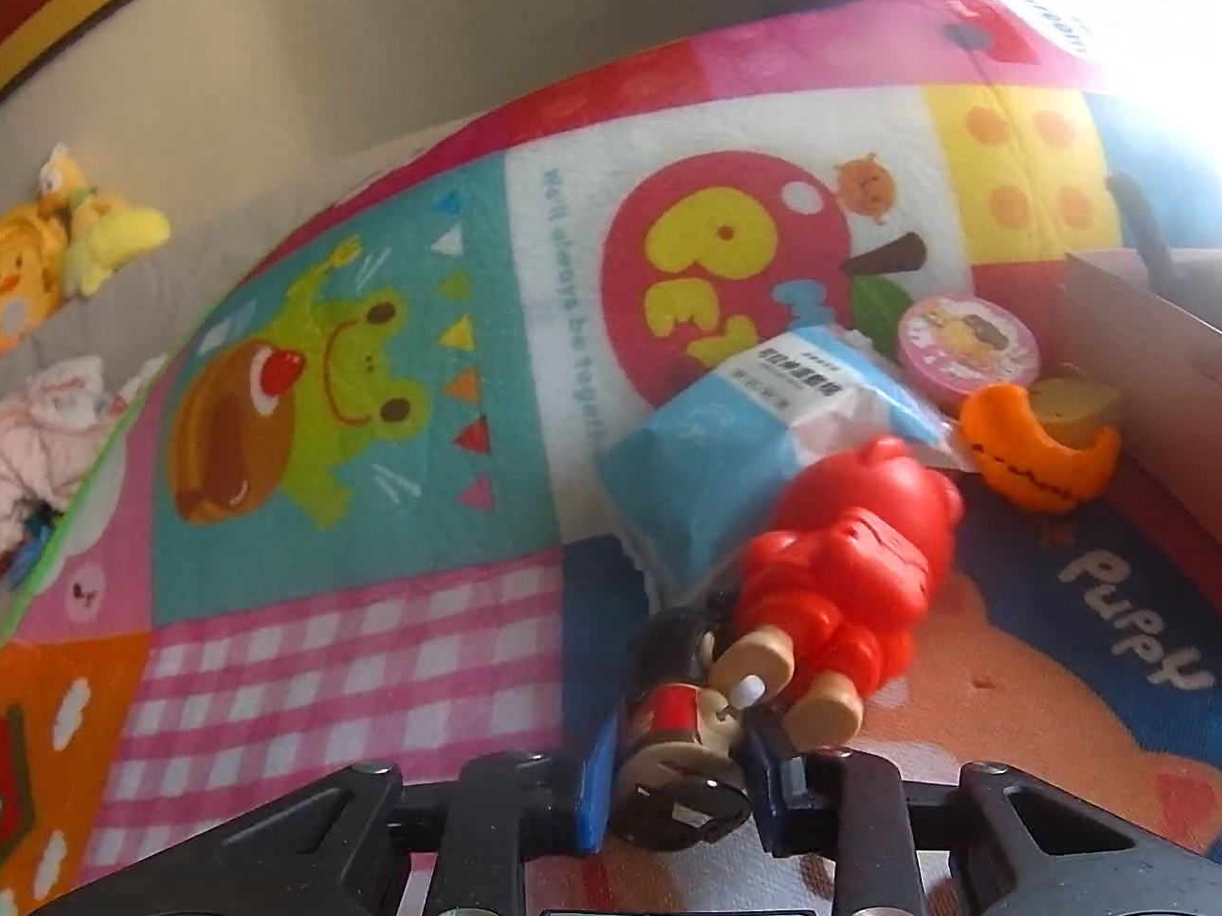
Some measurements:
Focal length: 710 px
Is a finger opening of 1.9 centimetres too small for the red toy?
Yep.

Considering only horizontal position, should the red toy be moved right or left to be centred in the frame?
left

